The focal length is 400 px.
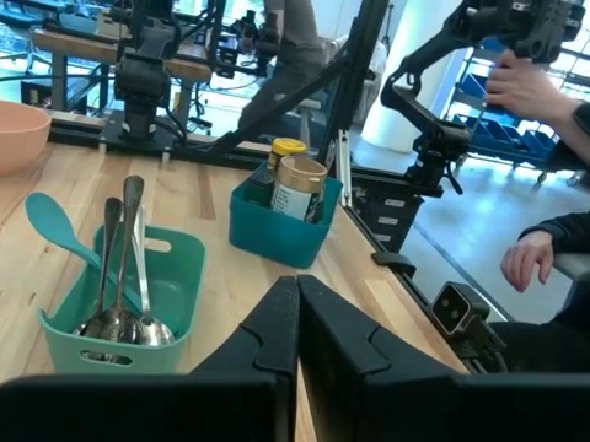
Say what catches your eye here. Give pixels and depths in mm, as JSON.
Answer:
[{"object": "teal utensil bin", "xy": [121, 301], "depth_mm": 316}]

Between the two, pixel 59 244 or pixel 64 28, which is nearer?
pixel 59 244

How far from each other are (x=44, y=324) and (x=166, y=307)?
0.447ft

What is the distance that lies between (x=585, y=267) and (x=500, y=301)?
1545mm

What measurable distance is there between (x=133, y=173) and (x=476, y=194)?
3895 millimetres

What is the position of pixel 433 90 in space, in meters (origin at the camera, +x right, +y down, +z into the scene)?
(1.262, -1.203, 3.761)

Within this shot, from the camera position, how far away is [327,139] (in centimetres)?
76.6

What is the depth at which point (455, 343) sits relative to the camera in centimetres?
43.0

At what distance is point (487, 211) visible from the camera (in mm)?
3586

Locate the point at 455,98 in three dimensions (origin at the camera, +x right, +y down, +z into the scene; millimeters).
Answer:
(1508, -1157, 3884)

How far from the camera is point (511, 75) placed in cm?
63.1

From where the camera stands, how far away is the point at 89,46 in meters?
1.705

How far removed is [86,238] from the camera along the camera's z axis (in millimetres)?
434

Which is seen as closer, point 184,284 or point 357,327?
point 357,327

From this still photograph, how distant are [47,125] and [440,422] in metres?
0.603

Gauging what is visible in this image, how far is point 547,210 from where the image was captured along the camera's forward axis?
404.6 centimetres

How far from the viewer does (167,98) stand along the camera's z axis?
2.208 ft

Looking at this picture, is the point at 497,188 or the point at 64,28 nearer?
the point at 64,28
